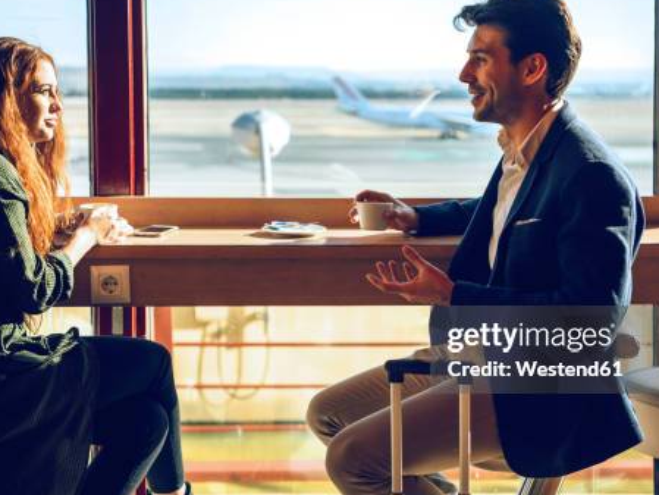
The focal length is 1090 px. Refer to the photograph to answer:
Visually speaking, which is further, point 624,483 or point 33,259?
point 624,483

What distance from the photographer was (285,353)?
323cm

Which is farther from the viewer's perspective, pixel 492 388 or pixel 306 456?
pixel 306 456

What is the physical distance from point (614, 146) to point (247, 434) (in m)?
1.36

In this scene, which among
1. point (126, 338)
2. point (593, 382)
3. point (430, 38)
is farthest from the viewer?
point (430, 38)

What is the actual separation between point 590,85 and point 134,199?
1295mm

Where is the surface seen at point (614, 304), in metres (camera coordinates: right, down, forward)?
(0.48, 0.10, 1.82)

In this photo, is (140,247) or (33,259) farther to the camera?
(140,247)

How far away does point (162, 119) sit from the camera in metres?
3.01

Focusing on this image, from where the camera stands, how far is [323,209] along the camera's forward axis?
9.55ft

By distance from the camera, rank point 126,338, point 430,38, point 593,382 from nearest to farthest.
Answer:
point 593,382, point 126,338, point 430,38

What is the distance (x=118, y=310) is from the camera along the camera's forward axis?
113 inches

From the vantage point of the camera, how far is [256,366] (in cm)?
332

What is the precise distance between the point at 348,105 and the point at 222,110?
353 mm

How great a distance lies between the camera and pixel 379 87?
3028mm

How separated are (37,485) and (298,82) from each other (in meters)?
1.39

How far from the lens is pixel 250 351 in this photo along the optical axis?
131 inches

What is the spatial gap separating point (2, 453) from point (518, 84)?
1.20 m

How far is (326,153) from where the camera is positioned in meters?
3.07

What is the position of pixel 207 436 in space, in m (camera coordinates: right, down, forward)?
(-0.36, 0.57, 3.26)

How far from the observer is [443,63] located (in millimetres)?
3010

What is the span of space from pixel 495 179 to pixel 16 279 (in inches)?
37.4

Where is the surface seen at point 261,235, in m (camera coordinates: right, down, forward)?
(-0.16, -0.03, 2.60)
